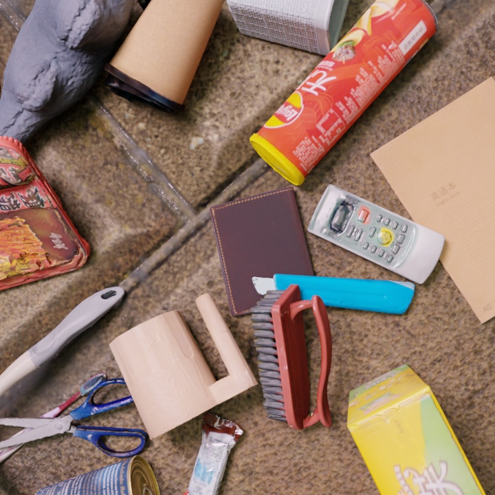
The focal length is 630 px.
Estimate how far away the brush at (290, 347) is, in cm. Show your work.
Edge pixels: (288, 286), (307, 427)
Physical size across the line of sight ≈ 14.0 cm
Size in pixels = √((307 − 288)² + (427 − 286)²) = 142 px
Depth = focal length × physical size / size in pixels = 630 × 14.0 / 142 = 62.1 cm
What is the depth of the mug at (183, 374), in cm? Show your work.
Edge pixels: (128, 390), (234, 337)
Physical size across the line of sight ≈ 11.8 cm
Size in pixels = √((234 − 128)² + (390 − 337)²) = 119 px
Depth = focal length × physical size / size in pixels = 630 × 11.8 / 119 = 62.5 cm
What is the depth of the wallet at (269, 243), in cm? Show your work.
Edge pixels: (222, 203), (249, 312)
Physical size across the line of sight ≈ 11.9 cm
Size in pixels = √((249 − 222)² + (312 − 203)²) = 112 px
Depth = focal length × physical size / size in pixels = 630 × 11.9 / 112 = 66.9 cm
